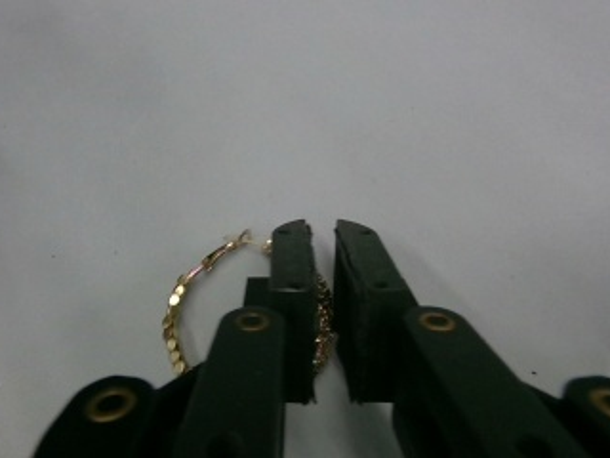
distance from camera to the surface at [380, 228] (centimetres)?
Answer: Roughly 12.1 centimetres
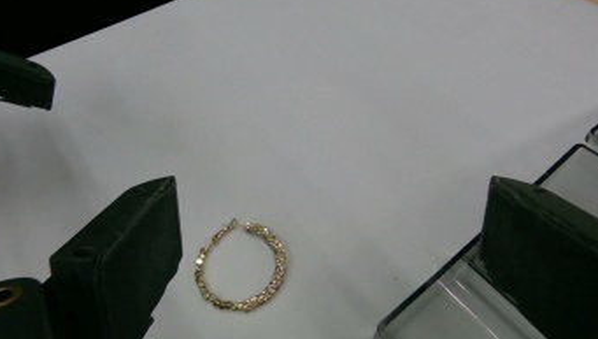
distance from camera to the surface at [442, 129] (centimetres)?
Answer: Roughly 22.9 centimetres
